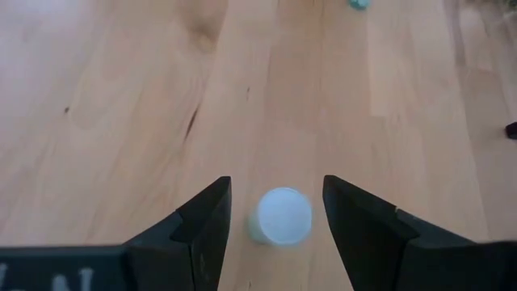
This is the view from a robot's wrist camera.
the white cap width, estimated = 2.9 centimetres
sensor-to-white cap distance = 11.9 centimetres
